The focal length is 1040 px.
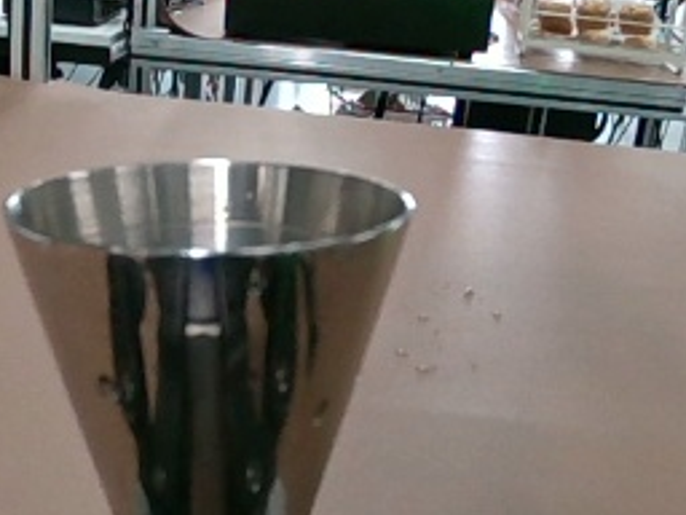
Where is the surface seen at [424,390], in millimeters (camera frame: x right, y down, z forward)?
(44, 72, 576)

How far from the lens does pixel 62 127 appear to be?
1.06 meters

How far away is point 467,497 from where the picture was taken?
0.47 m

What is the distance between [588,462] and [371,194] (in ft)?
1.36

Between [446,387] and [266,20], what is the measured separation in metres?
1.37

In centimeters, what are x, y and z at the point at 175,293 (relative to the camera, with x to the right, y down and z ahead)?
(-1.7, 0.4, 10.2)

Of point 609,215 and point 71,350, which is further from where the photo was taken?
point 609,215

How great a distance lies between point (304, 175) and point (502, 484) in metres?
0.37

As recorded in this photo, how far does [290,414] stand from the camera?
11.2 centimetres

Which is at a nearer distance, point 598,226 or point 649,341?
point 649,341

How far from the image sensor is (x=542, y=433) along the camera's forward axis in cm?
54.3

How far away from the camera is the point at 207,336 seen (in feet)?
0.34

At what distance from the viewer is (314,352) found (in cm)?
10.9

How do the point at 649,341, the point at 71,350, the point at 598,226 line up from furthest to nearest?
1. the point at 598,226
2. the point at 649,341
3. the point at 71,350

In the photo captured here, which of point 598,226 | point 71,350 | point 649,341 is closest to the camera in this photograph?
point 71,350

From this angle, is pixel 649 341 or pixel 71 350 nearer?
pixel 71 350

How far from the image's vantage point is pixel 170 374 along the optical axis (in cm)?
10.6

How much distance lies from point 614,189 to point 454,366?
0.51 m

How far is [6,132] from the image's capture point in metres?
1.01

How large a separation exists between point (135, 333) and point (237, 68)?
5.694ft

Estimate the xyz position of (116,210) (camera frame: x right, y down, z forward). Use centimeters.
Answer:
(-3.0, -0.6, 13.5)

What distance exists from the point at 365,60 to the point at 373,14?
10.2 centimetres

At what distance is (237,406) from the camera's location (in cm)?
10.8
